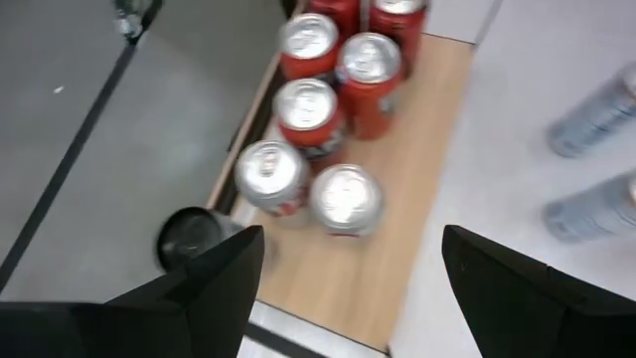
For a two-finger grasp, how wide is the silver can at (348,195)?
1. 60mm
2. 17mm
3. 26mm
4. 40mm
1
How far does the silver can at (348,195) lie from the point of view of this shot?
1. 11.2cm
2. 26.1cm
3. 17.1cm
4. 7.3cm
2
